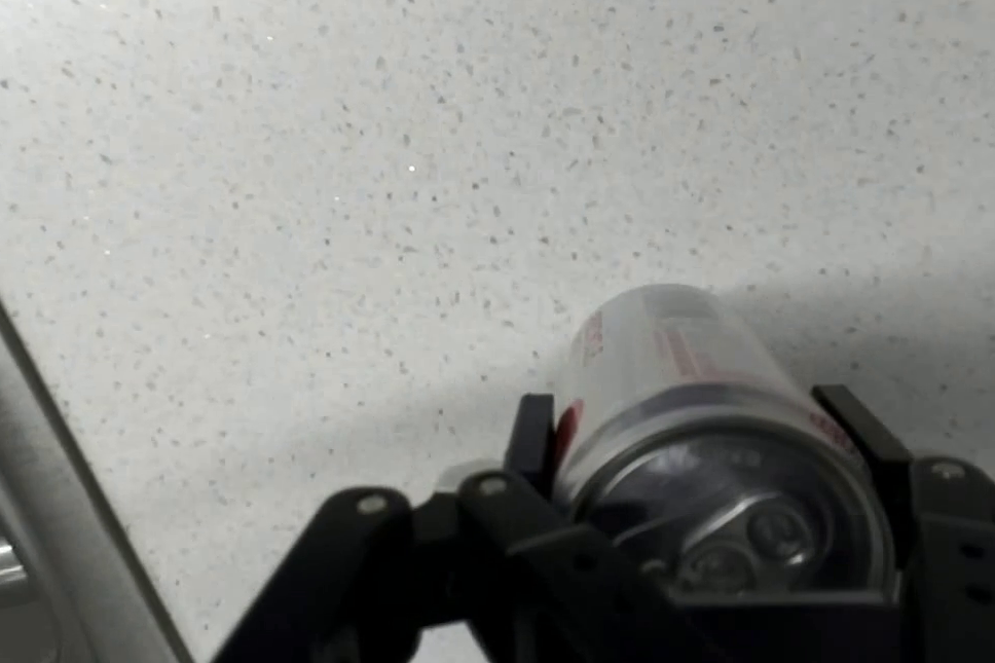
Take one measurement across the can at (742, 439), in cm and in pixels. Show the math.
Physical size: about 5.2 cm
Opposite edges: (557, 439), (849, 439)
Apparent size = 849 - 557 = 292 px
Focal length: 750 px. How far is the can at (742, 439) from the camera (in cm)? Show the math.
Depth = focal length * physical size / apparent size = 750 * 5.2 / 292 = 13.4 cm
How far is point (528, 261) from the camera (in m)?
0.260
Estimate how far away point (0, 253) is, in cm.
26.2
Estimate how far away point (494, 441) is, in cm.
28.3
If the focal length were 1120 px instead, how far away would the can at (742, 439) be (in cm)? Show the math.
Depth = focal length * physical size / apparent size = 1120 * 5.2 / 292 = 19.9 cm
